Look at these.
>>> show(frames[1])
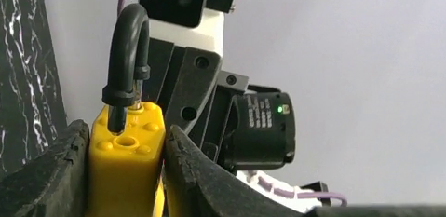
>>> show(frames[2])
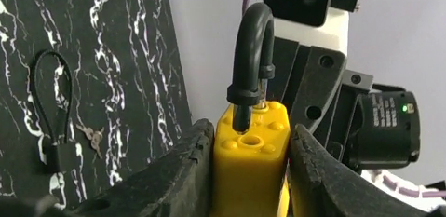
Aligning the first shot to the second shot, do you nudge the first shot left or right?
Right
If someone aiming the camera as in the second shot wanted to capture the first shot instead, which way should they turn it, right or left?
Right
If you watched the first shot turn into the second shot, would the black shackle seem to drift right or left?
Right
